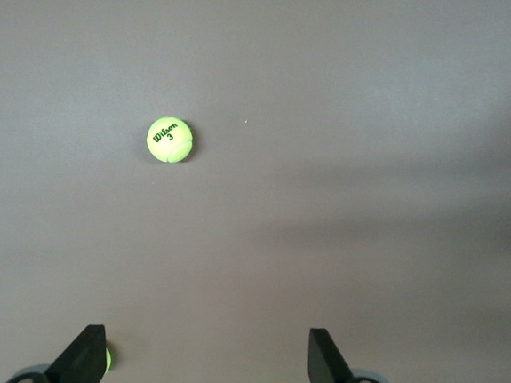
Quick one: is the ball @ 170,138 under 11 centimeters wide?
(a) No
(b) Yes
(b) Yes
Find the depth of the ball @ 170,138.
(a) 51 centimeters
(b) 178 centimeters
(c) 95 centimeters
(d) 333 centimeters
(a) 51 centimeters
